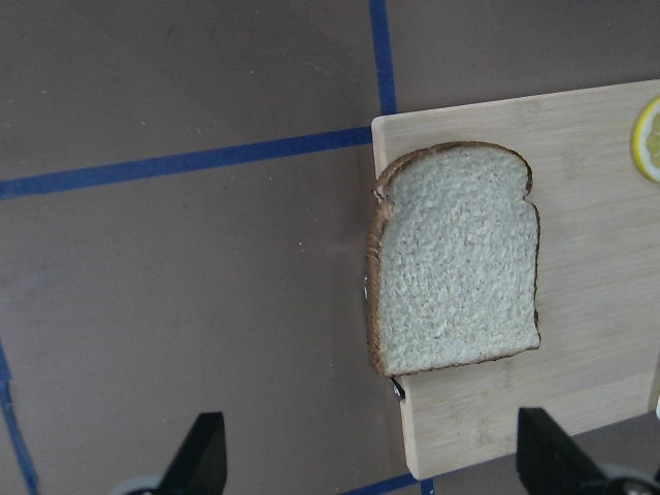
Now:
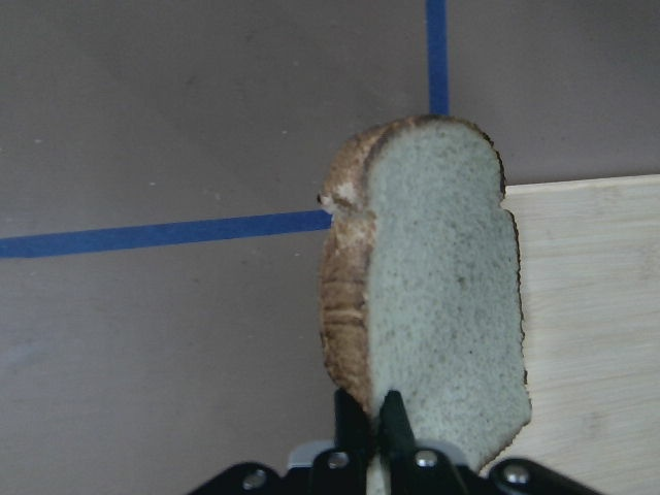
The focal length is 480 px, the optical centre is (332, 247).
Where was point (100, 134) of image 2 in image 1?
[93, 82]
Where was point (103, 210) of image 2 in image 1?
[101, 149]
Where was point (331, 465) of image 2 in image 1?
on the gripper
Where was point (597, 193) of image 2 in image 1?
[521, 107]
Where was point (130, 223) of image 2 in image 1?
[125, 158]
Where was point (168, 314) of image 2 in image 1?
[164, 237]
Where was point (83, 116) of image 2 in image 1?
[77, 67]
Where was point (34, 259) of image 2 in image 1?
[45, 195]
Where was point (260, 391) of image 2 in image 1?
[250, 301]
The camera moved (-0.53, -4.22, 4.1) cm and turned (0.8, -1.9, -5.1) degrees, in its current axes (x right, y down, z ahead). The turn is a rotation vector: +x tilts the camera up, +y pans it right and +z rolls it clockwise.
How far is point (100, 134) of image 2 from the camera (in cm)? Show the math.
Same point in image 1: (93, 82)
Lens distortion: small
Corrected for the turn = (93, 82) rotated by (-0.8, 1.9, 5.1) degrees = (129, 72)
Disparity in y = 72 − 134 = -62 px
Pixels from centre = 72 − 247 = -175 px
Depth = (focal length × move down − pixels from centre × move ahead) / disparity = (480 × (-4.22) − (-175) × 4.1) / (-62) = (-2025.6 − (-717.5)) / (-62) = -1308.1 / (-62) = 21.1 cm
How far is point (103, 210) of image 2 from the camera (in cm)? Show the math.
Same point in image 1: (101, 149)
Lens distortion: small
Corrected for the turn = (101, 149) rotated by (-0.8, 1.9, 5.1) degrees = (130, 138)
Disparity in y = 138 − 210 = -72 px
Pixels from centre = 138 − 247 = -109 px
Depth = (focal length × move down − pixels from centre × move ahead) / disparity = (480 × (-4.22) − (-109) × 4.1) / (-72) = (-2025.6 − (-446.9)) / (-72) = -1578.7 / (-72) = 21.9 cm
